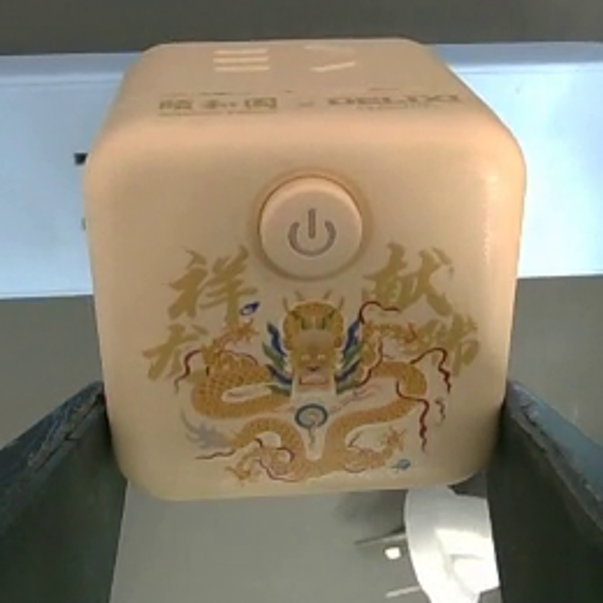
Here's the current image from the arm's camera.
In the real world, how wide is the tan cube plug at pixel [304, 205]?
That'd be about 5.6 cm.
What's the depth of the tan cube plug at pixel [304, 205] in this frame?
11.4 cm, roughly.
